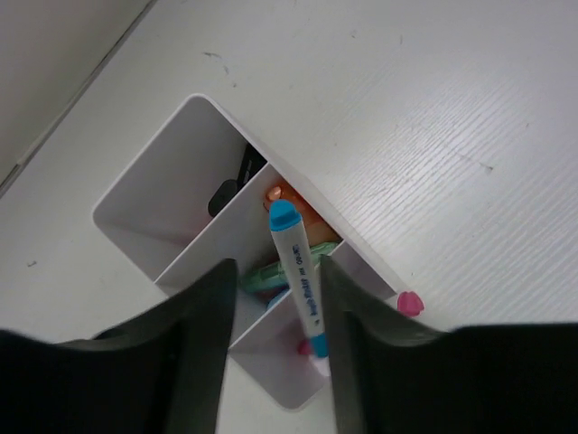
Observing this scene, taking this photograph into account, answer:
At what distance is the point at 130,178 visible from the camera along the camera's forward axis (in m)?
0.19

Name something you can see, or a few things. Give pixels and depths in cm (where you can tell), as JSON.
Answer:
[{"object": "white divided box", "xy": [153, 195], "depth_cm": 21.1}, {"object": "orange marker", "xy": [293, 198]}]

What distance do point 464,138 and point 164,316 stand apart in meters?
0.24

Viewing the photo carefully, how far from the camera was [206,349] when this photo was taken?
92 millimetres

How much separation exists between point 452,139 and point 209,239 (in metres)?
0.18

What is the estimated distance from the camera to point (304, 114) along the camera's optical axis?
0.998ft

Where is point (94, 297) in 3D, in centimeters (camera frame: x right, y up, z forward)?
(-20.3, -8.0, 36.5)

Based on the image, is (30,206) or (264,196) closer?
(264,196)

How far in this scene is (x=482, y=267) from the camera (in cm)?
23.3

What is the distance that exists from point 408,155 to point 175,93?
24.6cm

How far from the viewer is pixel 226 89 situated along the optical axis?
13.45 inches

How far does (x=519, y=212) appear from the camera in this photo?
0.23m

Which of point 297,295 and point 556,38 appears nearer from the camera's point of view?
point 297,295

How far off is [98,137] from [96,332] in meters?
0.21

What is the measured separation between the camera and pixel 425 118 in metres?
0.26

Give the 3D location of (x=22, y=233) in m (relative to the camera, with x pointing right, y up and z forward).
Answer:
(-0.329, -0.017, 0.432)

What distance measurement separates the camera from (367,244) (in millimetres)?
261

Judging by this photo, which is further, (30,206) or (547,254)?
(30,206)
